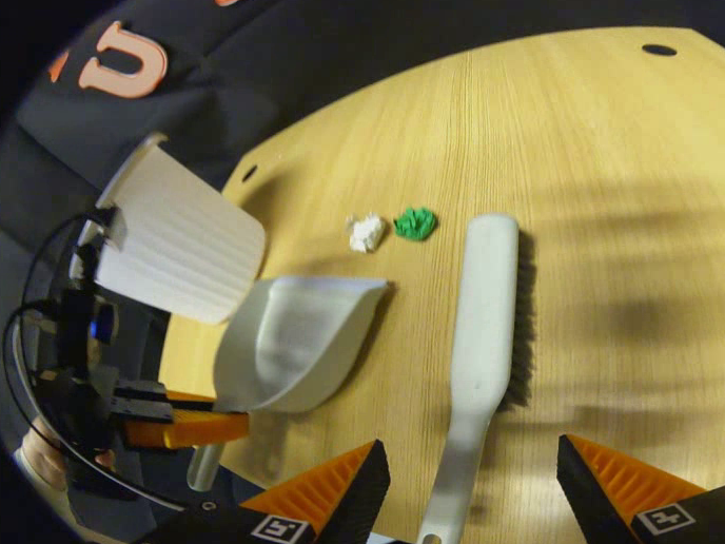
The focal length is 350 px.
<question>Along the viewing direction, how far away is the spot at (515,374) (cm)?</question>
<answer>The camera sees the spot at (515,374) at a depth of 20.0 cm.</answer>
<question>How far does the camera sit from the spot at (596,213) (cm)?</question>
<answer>The depth of the spot at (596,213) is 22.2 cm.</answer>
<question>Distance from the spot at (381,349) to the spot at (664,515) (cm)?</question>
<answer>Measured in 3D, the distance from the spot at (664,515) to the spot at (381,349) is 25.0 cm.</answer>
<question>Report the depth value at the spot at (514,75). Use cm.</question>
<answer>From the lens, the spot at (514,75) is about 39.3 cm away.</answer>
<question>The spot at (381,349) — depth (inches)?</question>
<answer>The camera is separated from the spot at (381,349) by 11.2 in.</answer>
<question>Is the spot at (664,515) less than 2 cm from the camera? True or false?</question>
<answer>false</answer>
